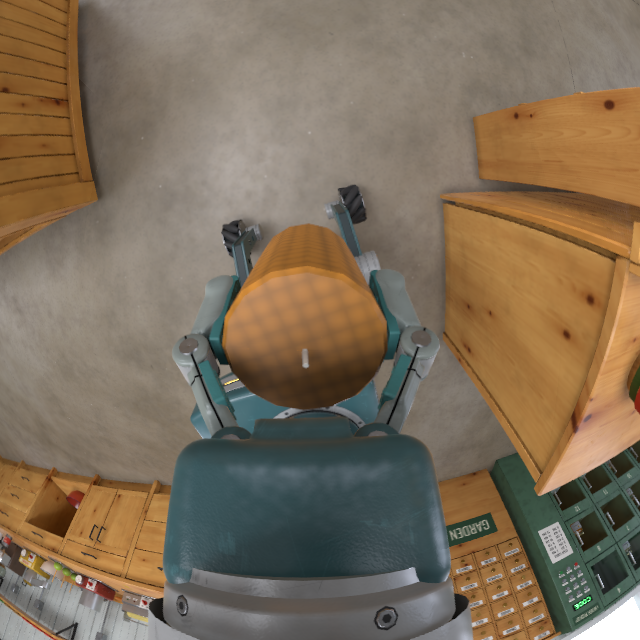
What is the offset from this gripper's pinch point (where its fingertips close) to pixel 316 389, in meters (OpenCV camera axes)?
(0.005, 0.033, -0.017)

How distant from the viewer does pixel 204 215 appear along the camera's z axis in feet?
3.54

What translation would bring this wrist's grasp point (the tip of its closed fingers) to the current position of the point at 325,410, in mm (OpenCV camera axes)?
(14, 138, 305)

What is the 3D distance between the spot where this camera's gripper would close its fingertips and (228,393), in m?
0.35

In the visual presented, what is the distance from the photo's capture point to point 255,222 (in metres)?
1.10

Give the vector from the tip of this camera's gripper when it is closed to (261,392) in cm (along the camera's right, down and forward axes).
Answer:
(-1.4, 3.4, -1.7)

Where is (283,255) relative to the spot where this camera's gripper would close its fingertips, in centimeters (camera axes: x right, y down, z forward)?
(-0.6, -1.3, -1.9)

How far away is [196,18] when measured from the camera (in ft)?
2.31

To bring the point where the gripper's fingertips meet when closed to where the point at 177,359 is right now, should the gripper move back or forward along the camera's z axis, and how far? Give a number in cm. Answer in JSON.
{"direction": "back", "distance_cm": 3.1}

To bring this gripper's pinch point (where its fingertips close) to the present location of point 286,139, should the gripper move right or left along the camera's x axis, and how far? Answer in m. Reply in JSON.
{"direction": "left", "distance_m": 0.115}

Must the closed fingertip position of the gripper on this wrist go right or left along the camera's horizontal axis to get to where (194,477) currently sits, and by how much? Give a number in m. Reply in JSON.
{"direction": "left", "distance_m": 0.019}

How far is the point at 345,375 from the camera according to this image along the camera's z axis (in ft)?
0.33

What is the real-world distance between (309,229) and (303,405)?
81 millimetres

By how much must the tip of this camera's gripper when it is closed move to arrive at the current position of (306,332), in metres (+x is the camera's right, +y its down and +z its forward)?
(0.002, 0.013, -0.027)

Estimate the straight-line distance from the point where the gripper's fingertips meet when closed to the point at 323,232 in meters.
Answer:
0.04

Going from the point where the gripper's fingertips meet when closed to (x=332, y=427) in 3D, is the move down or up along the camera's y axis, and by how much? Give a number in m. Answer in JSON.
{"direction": "down", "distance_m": 0.033}

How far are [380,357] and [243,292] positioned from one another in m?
0.05

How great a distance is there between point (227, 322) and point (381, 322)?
4.7 cm

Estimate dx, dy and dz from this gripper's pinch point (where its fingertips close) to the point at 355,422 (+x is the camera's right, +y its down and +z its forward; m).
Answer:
(0.059, 0.161, 0.316)

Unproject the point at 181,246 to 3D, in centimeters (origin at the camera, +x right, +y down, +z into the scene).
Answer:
(-55.9, -29.7, 112.8)
